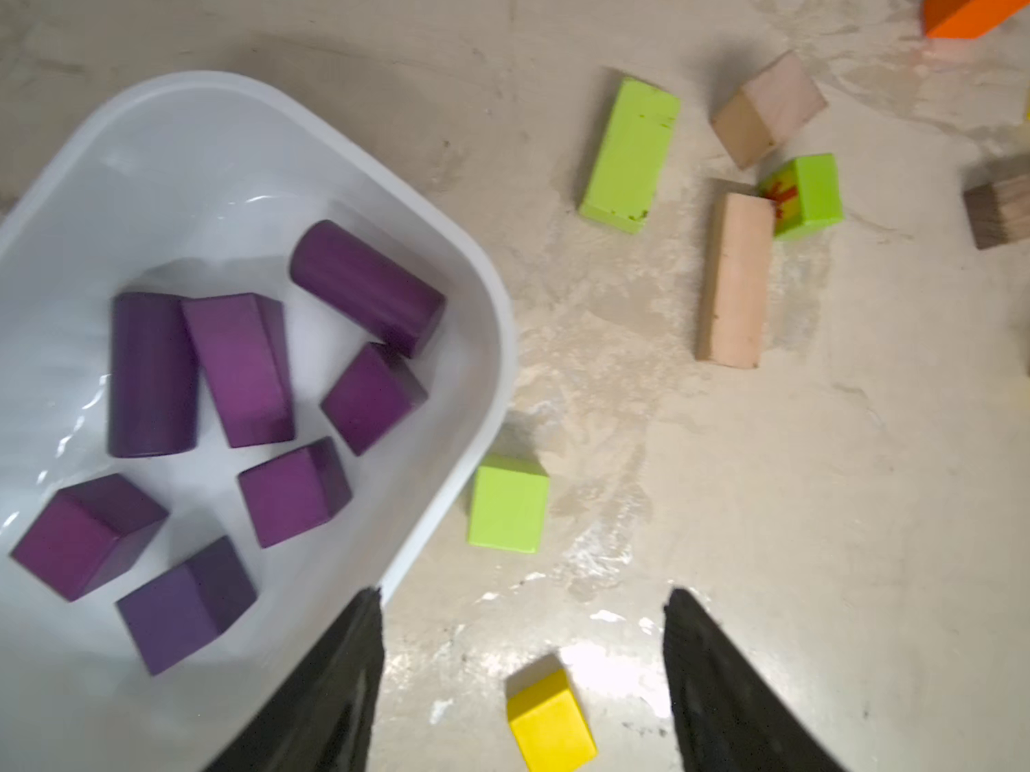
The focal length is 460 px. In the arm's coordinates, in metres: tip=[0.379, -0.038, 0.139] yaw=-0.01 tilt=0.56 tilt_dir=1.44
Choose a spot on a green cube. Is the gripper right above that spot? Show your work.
Green cube: pixel (506, 505)
Spot straight below the gripper: (508, 503)
Offset right in the picture: about -0.001 m
Offset up in the picture: about -0.001 m
Picture right, in the arm's axes = (cos(yaw), sin(yaw)) = (cos(-0.01), sin(-0.01)) = (1.000, -0.010)
Picture up, in the arm's axes = (-sin(yaw), cos(yaw)) = (0.010, 1.000)
Move = offset right * picture right + offset up * picture up = -0.001 * (1.000, -0.010) + (-0.001) * (0.010, 1.000) = (-0.001, -0.001) m
Goal = tip + move = (0.379, -0.038) + (-0.001, -0.001) = (0.378, -0.039) m
Distance to move = sqrt((-0.001)^2 + (-0.001)^2) = 0.001 m
Lined up (within 0.02 m)? 0.001 < 0.02, so yes
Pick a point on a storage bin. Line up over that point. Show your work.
Storage bin: pixel (172, 91)
Spot straight below the gripper: (508, 503)
Offset right in the picture: about -0.109 m
Offset up in the picture: about 0.131 m
Picture right, in the arm's axes = (cos(yaw), sin(yaw)) = (cos(-0.01), sin(-0.01)) = (1.000, -0.010)
Picture up, in the arm's axes = (-sin(yaw), cos(yaw)) = (0.010, 1.000)
Move = offset right * picture right + offset up * picture up = -0.109 * (1.000, -0.010) + 0.131 * (0.010, 1.000) = (-0.108, 0.132) m
Goal = tip + move = (0.379, -0.038) + (-0.108, 0.132) = (0.271, 0.094) m
Distance to move = sqrt((-0.108)^2 + 0.132^2) = 0.171 m
Lined up before moving (within 0.02 m)? 0.171 >= 0.02, so no
